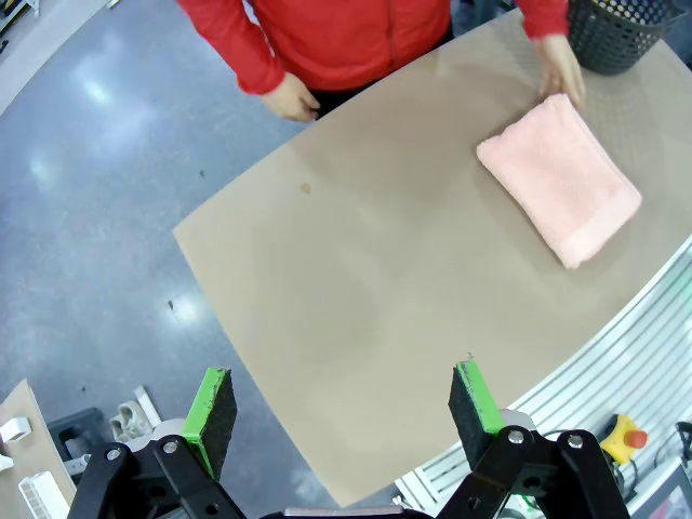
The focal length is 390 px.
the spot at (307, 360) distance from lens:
0.632 m
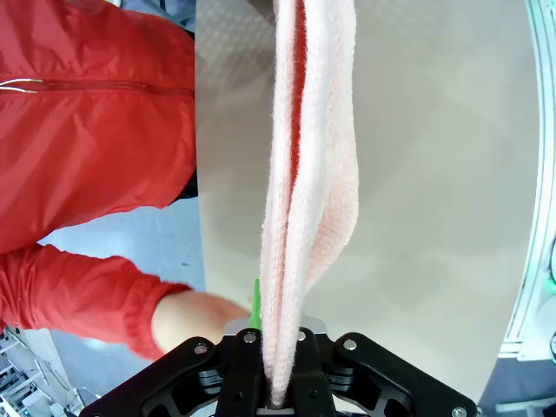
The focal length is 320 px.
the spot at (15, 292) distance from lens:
0.327 m
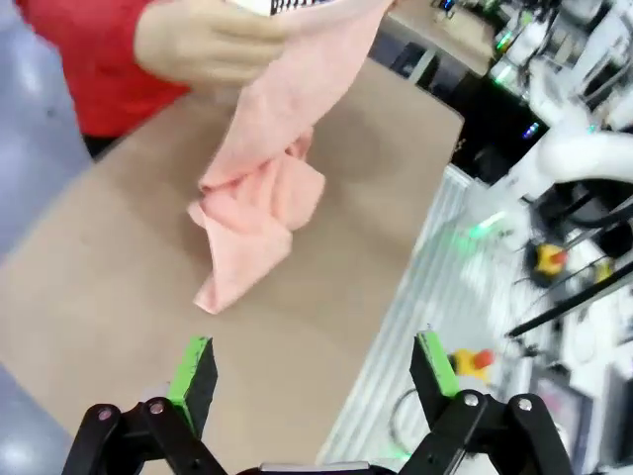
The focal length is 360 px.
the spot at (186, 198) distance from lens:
0.607 m
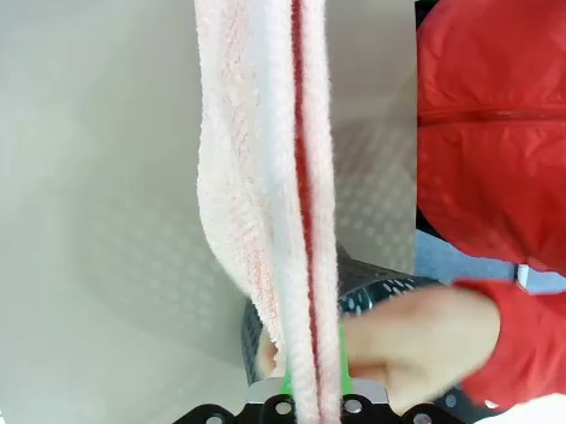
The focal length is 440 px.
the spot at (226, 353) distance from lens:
0.535 m
